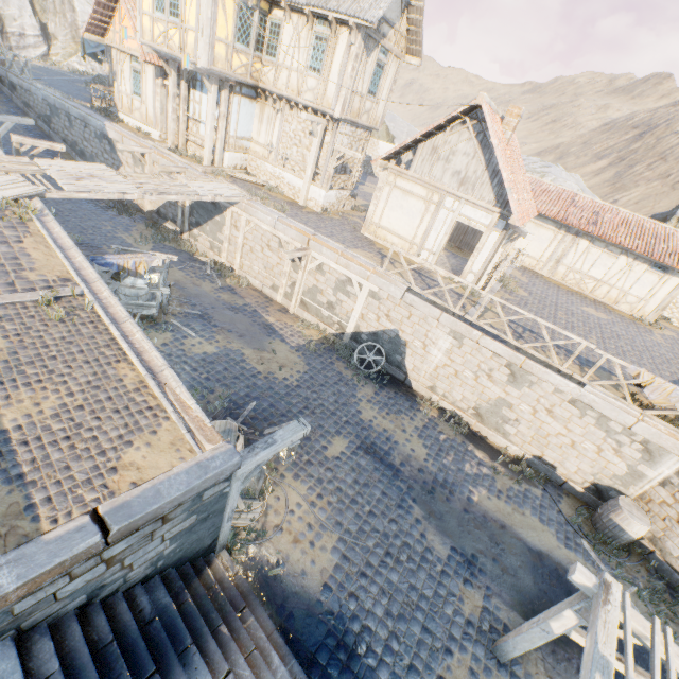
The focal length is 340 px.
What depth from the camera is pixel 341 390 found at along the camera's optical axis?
11.6m

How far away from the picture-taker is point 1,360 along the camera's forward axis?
16.3 feet

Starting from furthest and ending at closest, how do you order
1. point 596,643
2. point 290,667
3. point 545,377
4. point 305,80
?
point 305,80, point 545,377, point 290,667, point 596,643

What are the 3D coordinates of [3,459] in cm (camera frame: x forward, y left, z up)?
(394, 389, -140)

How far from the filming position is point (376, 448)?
1005cm

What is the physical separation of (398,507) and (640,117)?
9087 cm

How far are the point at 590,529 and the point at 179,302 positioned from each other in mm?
15424

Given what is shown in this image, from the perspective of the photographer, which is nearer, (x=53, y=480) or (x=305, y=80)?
(x=53, y=480)

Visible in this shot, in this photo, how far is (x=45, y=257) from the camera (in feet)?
23.5

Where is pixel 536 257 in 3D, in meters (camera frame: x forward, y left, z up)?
(20.34, -11.79, 4.93)

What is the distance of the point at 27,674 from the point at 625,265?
24915 millimetres

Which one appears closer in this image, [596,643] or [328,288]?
[596,643]

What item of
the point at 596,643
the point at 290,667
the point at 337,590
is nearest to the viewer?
the point at 596,643

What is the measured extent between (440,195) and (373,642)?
13.8 metres

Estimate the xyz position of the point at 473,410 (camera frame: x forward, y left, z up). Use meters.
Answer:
(11.95, -4.72, -2.48)

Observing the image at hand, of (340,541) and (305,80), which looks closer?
(340,541)

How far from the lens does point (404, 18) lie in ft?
47.3

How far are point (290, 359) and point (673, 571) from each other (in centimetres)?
1260

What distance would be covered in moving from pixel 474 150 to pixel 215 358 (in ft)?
38.3

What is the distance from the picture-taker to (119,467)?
4.25 meters

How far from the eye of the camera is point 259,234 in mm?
14477

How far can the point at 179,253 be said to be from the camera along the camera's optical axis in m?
16.0

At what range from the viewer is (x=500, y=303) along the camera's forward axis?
13734 millimetres
